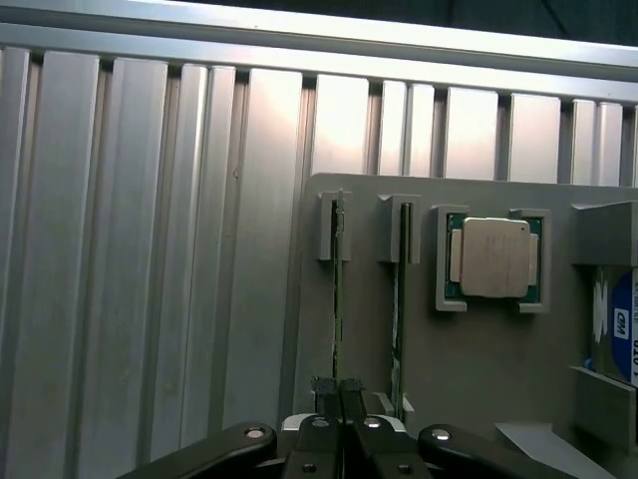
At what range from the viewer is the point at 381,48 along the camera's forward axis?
237 millimetres

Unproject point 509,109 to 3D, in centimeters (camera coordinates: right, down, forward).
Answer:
(11.8, -8.3, 24.0)

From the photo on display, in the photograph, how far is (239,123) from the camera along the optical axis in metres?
0.23

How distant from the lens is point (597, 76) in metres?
0.24

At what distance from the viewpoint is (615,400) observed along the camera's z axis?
0.653 feet

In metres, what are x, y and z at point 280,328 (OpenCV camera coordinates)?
(-0.022, 0.049, 0.226)

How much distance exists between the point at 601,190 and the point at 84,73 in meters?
0.32

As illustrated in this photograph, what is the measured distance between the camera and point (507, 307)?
0.741ft

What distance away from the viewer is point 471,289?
0.696 ft

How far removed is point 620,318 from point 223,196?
0.23 metres

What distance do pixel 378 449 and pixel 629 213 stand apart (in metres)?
0.19

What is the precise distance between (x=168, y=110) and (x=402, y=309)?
0.576ft

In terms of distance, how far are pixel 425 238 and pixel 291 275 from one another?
80 millimetres

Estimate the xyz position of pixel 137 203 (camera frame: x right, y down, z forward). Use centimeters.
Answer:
(-10.5, -2.4, 22.6)

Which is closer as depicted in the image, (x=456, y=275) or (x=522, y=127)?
(x=456, y=275)

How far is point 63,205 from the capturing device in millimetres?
224

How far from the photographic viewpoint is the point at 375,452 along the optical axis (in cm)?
8.5

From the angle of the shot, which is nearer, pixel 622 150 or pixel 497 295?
pixel 497 295

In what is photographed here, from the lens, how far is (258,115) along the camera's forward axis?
23.1 cm

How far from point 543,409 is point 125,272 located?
0.838ft

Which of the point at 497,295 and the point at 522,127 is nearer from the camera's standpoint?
the point at 497,295
